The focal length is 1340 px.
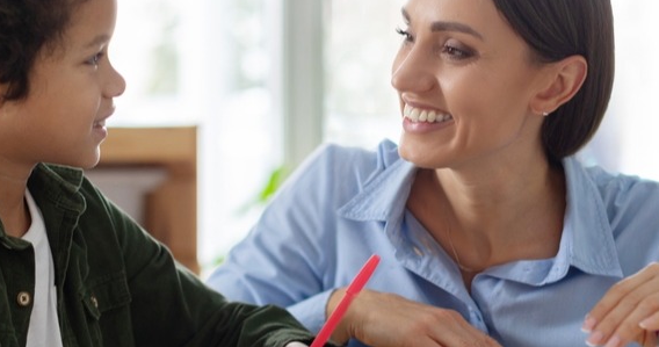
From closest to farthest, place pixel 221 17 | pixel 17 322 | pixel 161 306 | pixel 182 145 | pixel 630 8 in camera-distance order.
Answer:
pixel 17 322 → pixel 161 306 → pixel 182 145 → pixel 221 17 → pixel 630 8

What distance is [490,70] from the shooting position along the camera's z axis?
1.69m

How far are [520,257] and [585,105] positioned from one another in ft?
0.73

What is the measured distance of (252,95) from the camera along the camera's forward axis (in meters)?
4.24

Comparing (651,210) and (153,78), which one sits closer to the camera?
(651,210)

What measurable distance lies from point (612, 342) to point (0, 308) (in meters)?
0.62

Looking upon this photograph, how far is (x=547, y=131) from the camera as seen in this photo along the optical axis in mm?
1811

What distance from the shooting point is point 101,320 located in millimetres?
1536

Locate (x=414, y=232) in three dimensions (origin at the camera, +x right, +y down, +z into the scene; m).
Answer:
(0.11, 0.08, 1.78)

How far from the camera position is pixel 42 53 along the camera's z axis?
4.45 feet

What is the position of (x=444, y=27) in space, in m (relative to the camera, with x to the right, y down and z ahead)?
(0.14, -0.18, 1.68)

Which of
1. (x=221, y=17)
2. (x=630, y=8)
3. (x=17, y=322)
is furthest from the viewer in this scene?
(x=630, y=8)

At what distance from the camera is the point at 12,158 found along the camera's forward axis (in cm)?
140

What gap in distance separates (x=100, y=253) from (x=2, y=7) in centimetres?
35

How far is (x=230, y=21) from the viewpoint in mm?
4185

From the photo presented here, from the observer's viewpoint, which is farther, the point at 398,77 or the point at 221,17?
the point at 221,17

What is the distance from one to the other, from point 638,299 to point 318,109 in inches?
114

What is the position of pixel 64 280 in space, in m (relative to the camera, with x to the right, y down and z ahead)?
(-0.29, 0.12, 1.46)

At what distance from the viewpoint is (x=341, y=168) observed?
1903mm

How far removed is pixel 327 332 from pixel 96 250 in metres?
0.32

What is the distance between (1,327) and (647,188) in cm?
87

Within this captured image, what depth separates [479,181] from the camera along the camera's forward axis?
1.76 meters
